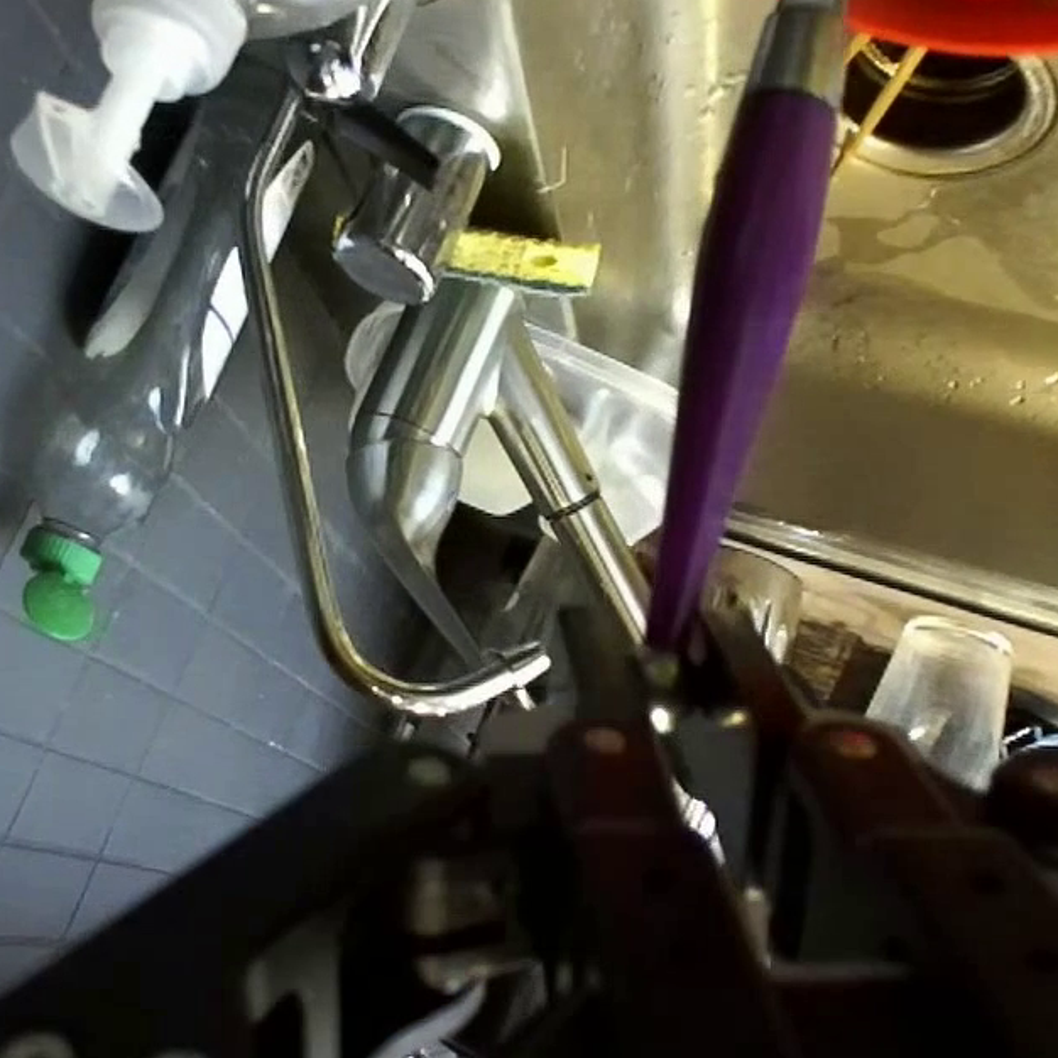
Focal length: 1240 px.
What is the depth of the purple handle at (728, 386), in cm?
14.5
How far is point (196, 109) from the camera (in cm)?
53.5
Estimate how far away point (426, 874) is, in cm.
11.6
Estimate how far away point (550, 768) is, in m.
0.125
